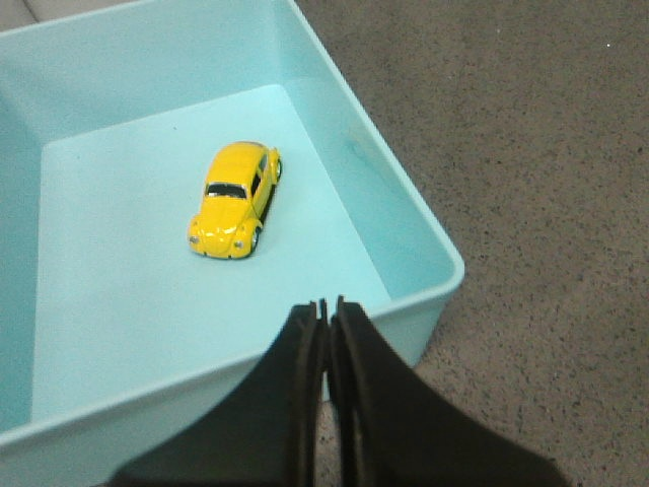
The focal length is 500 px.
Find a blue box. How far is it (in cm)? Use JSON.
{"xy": [129, 330], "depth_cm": 31.8}
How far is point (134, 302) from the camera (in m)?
0.33
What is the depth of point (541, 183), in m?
0.37
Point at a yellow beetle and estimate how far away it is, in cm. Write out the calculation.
Pixel: (244, 172)
Edges: (215, 257), (255, 142)
Apparent size = √((255 - 215)² + (257 - 142)²) = 122 px
Physical size ≈ 9.0 cm
Depth = focal length · physical size / apparent size = 500 · 9.0 / 122 = 36.9 cm
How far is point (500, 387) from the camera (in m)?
0.28
